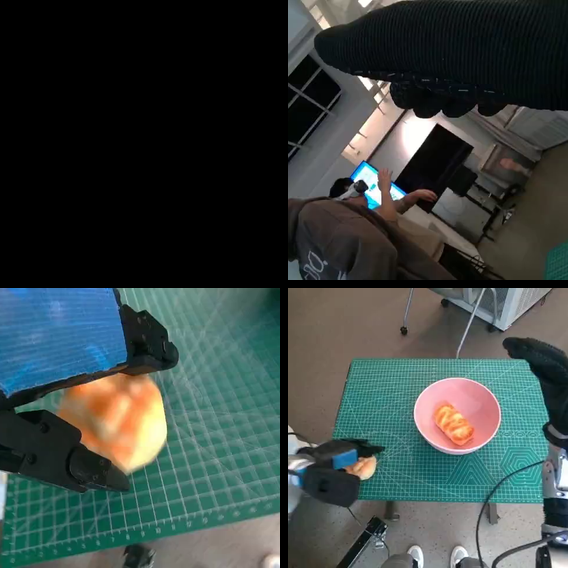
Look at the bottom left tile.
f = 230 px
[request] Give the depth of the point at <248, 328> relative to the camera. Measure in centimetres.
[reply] I'd estimate 19.5 centimetres.
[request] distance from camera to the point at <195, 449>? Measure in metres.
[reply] About 0.155 metres from the camera.
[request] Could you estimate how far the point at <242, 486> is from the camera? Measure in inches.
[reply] Somewhere near 5.5 inches.
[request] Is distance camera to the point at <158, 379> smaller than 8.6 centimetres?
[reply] no
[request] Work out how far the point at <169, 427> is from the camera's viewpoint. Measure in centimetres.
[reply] About 16.6 centimetres.
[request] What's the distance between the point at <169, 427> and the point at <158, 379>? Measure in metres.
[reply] approx 0.044 metres
